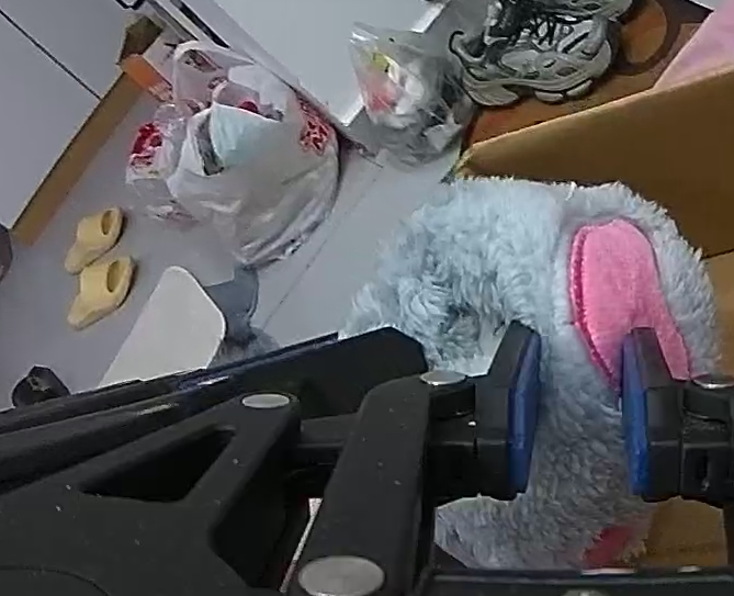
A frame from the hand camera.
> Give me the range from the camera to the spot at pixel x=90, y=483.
8.4 cm or so.
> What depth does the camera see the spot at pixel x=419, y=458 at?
Somewhere near 8.3 cm.
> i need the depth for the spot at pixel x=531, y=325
Estimated at 14.4 cm.
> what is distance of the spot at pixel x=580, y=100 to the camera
About 109.8 cm from the camera.
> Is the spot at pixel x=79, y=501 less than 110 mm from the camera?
Yes
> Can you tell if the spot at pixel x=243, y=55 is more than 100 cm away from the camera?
Yes
